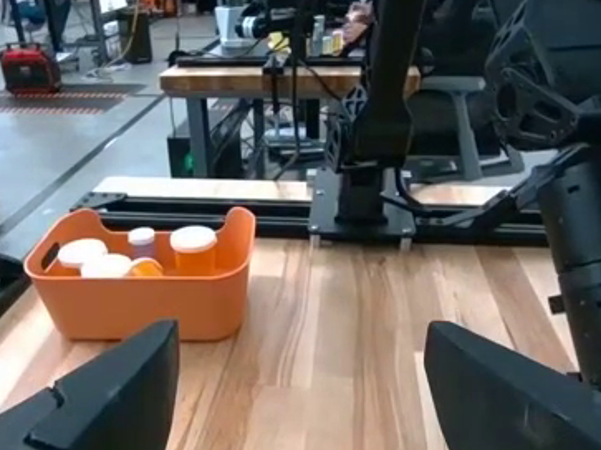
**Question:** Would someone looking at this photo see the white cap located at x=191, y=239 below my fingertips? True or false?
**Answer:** False.

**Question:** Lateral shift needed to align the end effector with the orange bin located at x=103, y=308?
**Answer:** 15.1 cm left or so.

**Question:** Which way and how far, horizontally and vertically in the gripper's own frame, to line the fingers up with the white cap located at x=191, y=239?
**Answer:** Go 8.2 cm left and 11.0 cm down.

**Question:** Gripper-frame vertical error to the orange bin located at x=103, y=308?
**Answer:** Move the gripper 14.9 cm down.

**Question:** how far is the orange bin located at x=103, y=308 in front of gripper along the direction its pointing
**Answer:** It's 32.7 cm.

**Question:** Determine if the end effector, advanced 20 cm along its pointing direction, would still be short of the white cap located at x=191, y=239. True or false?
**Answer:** true

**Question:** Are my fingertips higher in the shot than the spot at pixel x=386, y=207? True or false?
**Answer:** False.

